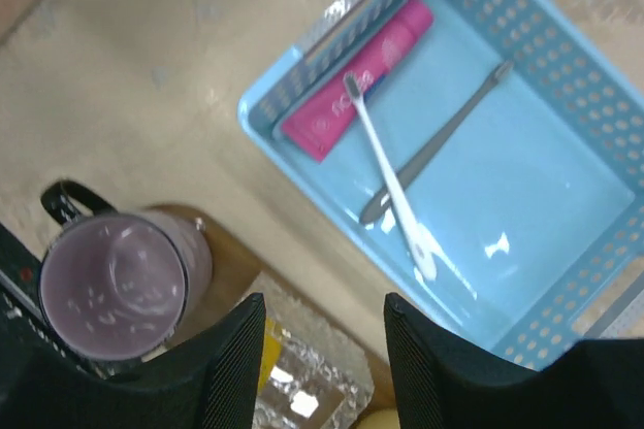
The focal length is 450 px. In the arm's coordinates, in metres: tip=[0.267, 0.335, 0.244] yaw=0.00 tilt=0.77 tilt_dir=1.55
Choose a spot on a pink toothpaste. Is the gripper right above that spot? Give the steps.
Pink toothpaste: pixel (316, 125)
Going straight down, the gripper lands at: (318, 239)
Gap right in the picture ≈ -0.002 m
Gap up in the picture ≈ 0.094 m
Picture right, in the arm's axes = (cos(yaw), sin(yaw)) = (cos(0.00), sin(0.00)) = (1.000, 0.000)
Picture up, in the arm's axes = (-sin(yaw), cos(yaw)) = (0.000, 1.000)
Move = gap right * picture right + gap up * picture up = -0.002 * (1.000, 0.000) + 0.094 * (0.000, 1.000) = (-0.002, 0.094) m
Target = tip + move = (0.267, 0.335) + (-0.002, 0.094) = (0.265, 0.429) m
Length of the move = sqrt((-0.002)^2 + 0.094^2) = 0.094 m
Lined up (within 0.02 m)? 0.094 >= 0.02, so no
